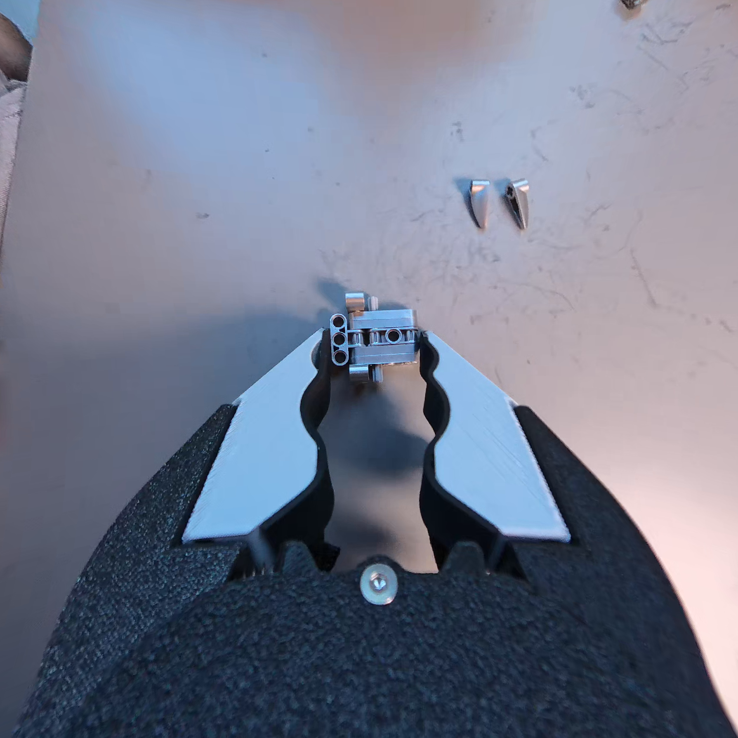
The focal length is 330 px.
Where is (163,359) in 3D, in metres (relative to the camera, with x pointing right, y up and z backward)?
(-0.093, 0.005, -0.153)

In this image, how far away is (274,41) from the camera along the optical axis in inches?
6.81

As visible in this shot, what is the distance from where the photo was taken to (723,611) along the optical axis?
0.458 feet

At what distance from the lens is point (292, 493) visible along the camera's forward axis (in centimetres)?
7.0

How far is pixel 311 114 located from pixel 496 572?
205 mm

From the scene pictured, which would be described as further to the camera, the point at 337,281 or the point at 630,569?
the point at 337,281

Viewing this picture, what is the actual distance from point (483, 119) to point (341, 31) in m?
0.087

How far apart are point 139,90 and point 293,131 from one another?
0.079 metres

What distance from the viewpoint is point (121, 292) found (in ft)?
0.514

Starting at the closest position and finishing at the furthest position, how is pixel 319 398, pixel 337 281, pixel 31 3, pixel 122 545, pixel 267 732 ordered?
pixel 267 732 → pixel 122 545 → pixel 319 398 → pixel 337 281 → pixel 31 3

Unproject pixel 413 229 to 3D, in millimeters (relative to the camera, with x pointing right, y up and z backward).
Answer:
(22, 68, -162)

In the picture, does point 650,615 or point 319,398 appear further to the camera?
point 319,398

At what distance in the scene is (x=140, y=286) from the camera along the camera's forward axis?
157mm

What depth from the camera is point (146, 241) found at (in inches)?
6.29

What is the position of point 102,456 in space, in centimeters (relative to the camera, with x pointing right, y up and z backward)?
(-11.5, -3.8, -14.8)

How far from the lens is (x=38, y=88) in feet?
0.553

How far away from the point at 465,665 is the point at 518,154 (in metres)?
0.202

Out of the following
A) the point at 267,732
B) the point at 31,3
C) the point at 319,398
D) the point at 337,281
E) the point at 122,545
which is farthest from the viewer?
the point at 31,3

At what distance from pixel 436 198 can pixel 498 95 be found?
0.218ft

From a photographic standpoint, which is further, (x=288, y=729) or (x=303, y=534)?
(x=303, y=534)

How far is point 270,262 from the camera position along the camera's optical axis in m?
0.159

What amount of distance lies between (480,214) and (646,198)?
0.285ft

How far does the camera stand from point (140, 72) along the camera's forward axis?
0.170 m
